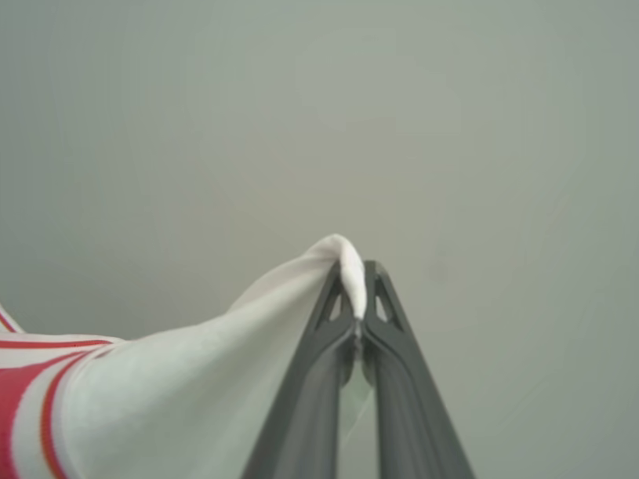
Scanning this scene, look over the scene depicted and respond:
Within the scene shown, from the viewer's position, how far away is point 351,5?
379mm

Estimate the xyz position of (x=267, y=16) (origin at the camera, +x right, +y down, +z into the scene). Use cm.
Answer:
(-5.4, -23.5, 40.2)

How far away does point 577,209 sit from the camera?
371mm

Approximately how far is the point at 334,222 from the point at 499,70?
8.91 inches

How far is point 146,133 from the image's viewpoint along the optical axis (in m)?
0.472

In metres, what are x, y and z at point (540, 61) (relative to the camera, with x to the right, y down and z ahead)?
(0.209, -0.169, 0.345)

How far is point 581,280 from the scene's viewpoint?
38.5cm

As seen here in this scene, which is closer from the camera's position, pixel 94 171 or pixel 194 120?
pixel 194 120

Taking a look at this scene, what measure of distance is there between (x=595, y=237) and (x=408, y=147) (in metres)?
0.213

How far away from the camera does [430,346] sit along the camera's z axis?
1.457 ft

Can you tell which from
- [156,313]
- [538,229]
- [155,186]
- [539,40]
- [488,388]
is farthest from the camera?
[156,313]

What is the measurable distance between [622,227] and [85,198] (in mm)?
636

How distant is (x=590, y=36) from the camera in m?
0.329

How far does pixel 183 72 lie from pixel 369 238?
283mm

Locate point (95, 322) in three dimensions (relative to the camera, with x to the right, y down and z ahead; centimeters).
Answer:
(-32.4, 12.0, 57.2)

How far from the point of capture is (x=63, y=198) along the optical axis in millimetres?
532

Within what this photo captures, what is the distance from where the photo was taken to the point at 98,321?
1.872 feet

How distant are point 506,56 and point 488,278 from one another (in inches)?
8.87

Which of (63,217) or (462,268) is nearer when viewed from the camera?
(462,268)

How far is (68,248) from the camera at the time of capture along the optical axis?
551mm

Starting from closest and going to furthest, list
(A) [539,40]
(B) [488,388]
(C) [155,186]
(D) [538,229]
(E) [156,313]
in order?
(A) [539,40]
(D) [538,229]
(B) [488,388]
(C) [155,186]
(E) [156,313]

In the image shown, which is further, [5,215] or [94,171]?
[5,215]

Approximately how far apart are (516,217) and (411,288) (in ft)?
0.443
